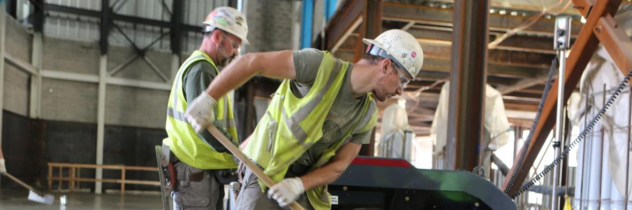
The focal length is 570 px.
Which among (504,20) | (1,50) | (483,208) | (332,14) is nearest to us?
(483,208)

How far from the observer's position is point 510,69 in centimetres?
1411

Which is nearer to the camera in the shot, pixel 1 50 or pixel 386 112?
pixel 386 112

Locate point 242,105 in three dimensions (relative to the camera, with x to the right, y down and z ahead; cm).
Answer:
(-234, 2, 1797)

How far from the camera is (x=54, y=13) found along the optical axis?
2089 centimetres

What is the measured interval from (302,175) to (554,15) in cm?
873

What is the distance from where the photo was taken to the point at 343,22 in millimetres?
11681

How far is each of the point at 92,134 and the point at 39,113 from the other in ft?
6.26

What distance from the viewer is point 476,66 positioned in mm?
6214

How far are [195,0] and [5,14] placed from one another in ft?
24.2

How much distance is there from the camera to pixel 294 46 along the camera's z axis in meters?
18.7

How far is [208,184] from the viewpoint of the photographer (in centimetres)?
366

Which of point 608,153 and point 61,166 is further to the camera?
point 61,166

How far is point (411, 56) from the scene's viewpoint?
278cm

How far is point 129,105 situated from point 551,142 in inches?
733

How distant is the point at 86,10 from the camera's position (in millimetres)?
21097

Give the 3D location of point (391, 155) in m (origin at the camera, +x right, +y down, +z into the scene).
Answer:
(1.72, 1.16, 12.83)

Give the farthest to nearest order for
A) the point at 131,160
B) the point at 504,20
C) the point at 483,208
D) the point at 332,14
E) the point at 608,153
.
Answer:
the point at 131,160, the point at 332,14, the point at 504,20, the point at 608,153, the point at 483,208

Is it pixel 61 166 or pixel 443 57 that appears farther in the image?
pixel 61 166

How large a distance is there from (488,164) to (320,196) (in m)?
6.92

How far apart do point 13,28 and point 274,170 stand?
59.9 ft

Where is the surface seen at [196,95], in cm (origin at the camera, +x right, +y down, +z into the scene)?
(-72, -6, 338)

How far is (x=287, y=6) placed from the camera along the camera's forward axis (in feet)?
66.0
